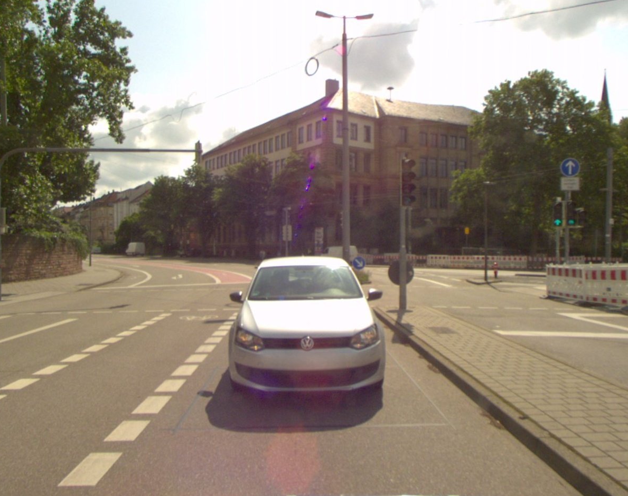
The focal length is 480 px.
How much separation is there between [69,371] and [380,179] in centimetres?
6293

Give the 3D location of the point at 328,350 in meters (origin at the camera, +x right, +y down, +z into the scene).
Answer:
(0.11, 0.97, 4.56)

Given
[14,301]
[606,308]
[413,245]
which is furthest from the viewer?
[413,245]

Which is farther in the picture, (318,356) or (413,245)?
(413,245)

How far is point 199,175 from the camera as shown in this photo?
3089 inches

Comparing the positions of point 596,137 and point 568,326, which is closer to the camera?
point 568,326

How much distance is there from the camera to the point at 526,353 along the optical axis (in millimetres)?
7306

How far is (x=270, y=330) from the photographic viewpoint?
495 cm

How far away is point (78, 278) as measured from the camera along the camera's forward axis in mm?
27170

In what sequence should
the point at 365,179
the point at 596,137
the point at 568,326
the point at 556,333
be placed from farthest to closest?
the point at 365,179
the point at 596,137
the point at 568,326
the point at 556,333

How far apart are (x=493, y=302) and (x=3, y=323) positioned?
13.8m

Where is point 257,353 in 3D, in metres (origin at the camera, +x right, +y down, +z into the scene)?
(-0.56, 1.01, 4.54)

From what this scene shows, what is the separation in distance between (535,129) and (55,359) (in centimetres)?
5207

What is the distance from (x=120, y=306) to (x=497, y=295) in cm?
1312

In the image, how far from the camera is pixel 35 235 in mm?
24462

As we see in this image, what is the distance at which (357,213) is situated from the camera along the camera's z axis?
61.6m

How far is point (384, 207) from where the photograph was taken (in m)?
58.7

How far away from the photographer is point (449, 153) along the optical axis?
71.1 metres

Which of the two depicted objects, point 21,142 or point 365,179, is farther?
point 365,179

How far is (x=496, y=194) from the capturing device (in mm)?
53117

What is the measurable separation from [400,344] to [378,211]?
168 feet

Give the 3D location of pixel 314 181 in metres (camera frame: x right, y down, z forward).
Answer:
(-0.22, -7.42, 53.78)

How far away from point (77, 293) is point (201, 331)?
12600mm
